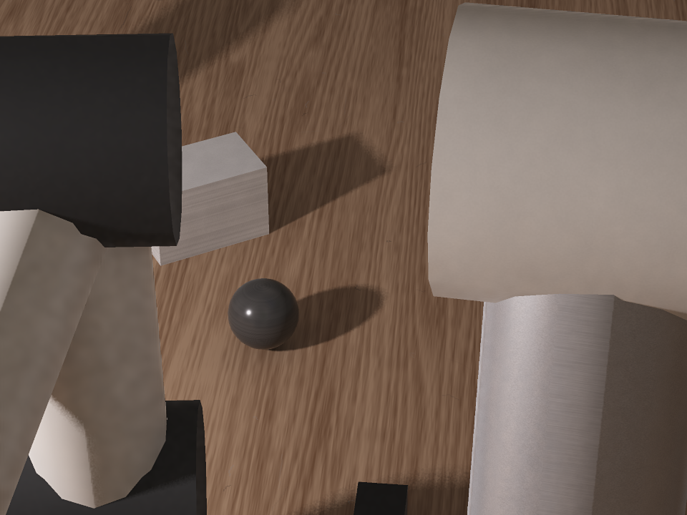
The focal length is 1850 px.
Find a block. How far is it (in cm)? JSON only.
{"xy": [219, 198], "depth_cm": 109.6}
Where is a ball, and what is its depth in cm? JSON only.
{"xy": [263, 313], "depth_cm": 101.2}
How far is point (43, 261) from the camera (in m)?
0.651
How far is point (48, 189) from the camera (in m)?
0.642
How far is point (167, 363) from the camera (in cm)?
102.9
